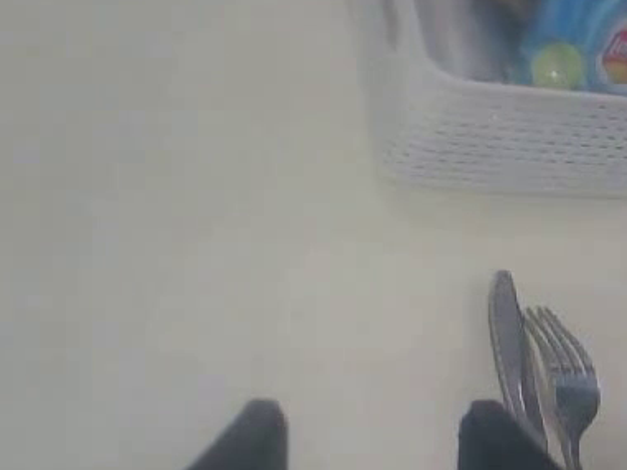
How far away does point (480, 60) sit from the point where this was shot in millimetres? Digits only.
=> 388
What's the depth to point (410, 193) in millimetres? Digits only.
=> 431
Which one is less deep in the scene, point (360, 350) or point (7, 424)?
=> point (7, 424)
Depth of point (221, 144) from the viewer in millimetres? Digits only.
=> 418
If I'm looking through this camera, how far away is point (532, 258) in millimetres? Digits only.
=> 428
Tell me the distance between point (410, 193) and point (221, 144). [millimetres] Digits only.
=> 101
